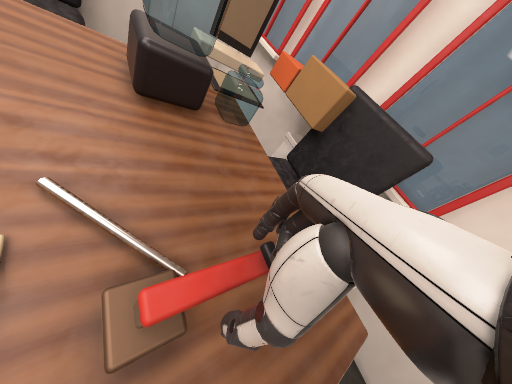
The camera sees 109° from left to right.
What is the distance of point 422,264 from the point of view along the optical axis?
0.204ft

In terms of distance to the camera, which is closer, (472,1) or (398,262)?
(398,262)

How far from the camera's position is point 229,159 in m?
0.494

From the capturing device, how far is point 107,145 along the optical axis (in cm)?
32.5

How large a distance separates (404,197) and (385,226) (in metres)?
1.115

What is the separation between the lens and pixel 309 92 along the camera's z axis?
36.36 inches

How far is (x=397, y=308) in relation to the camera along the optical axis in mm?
65

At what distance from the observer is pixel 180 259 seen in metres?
0.281

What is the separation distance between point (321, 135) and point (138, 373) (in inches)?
41.43

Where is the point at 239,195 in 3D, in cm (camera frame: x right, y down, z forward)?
(-3.9, 0.8, 43.4)

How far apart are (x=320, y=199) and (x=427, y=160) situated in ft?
2.710

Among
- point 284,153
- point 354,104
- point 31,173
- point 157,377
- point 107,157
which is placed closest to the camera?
point 157,377

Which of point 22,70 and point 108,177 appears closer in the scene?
point 108,177

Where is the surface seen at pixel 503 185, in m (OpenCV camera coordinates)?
(0.963, -0.025, 0.711)

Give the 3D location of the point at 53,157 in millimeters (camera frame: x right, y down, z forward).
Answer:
(-297, -51, 268)

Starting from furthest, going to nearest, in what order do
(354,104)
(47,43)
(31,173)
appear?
(354,104) → (47,43) → (31,173)

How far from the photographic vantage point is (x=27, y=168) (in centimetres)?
24.4

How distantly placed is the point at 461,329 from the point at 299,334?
7.9 centimetres

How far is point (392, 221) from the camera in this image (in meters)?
0.078

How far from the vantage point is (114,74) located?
1.451ft

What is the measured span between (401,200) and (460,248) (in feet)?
3.548

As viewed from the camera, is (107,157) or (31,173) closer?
(31,173)

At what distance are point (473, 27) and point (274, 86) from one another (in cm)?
122.6
